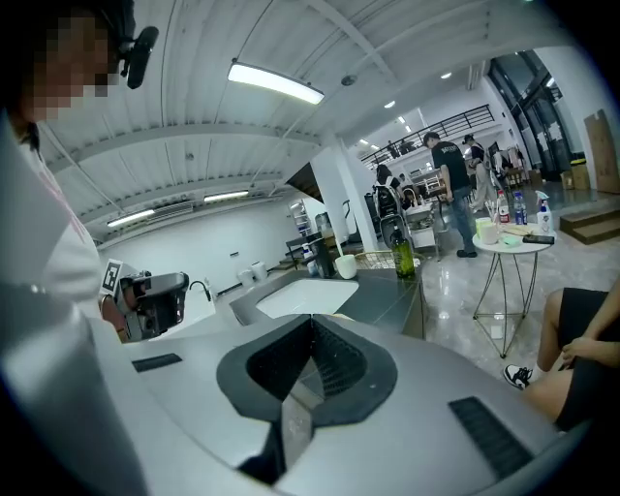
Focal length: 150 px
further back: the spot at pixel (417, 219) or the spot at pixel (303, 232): The spot at pixel (303, 232).
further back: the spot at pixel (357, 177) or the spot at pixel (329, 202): The spot at pixel (329, 202).
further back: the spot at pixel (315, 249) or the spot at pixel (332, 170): The spot at pixel (332, 170).
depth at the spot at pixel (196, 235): 3.8 m.
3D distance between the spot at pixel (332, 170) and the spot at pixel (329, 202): 0.8 m.
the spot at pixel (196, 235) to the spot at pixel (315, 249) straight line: 4.7 m.
